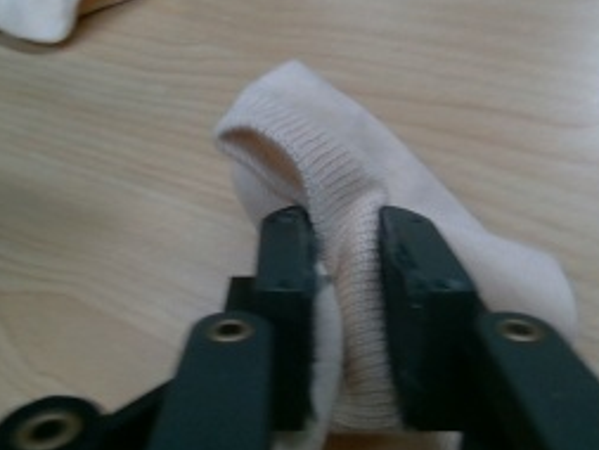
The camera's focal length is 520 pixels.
From the camera's viewpoint, is the sock at (x=358, y=176) closer in than the spot at pixel (x=576, y=275)? True or false?
=> True
please estimate depth for the spot at pixel (x=387, y=219)
=> 95 millimeters
Depth to the spot at pixel (x=574, y=271), please.
=> 136 millimeters
Distance of the spot at pixel (x=356, y=136) from the lens?
=> 117 millimeters
Measure how far the spot at pixel (x=576, y=275) and the sock at (x=358, y=176) are from each other.
=> 73 millimeters
